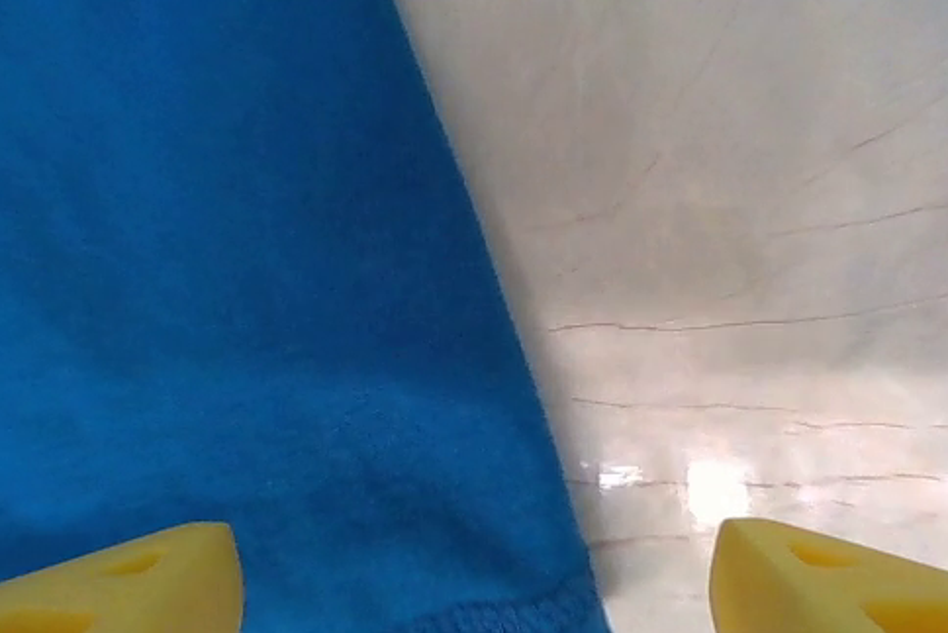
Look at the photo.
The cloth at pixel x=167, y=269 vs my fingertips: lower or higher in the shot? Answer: In the shot, the cloth at pixel x=167, y=269 appears higher than the fingertips.
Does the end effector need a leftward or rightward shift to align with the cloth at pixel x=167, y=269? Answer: Left.
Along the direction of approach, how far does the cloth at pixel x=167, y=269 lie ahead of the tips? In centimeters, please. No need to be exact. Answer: About 4 centimeters along the axis.
